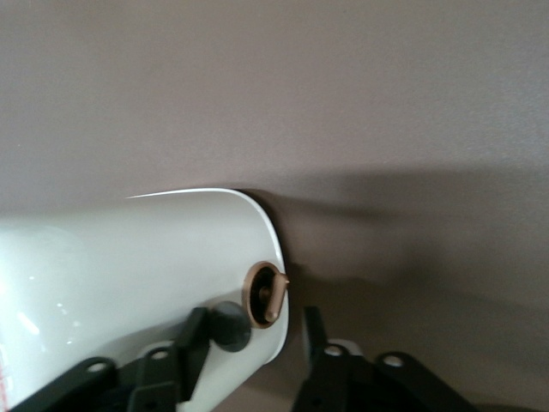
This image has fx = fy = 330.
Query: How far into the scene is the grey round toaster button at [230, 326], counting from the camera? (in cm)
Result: approximately 15.3 cm
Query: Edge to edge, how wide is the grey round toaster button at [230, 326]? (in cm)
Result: approximately 1.9 cm
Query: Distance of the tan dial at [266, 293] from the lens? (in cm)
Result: approximately 19.6 cm
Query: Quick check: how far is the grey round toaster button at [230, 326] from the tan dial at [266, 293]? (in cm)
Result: approximately 4.7 cm
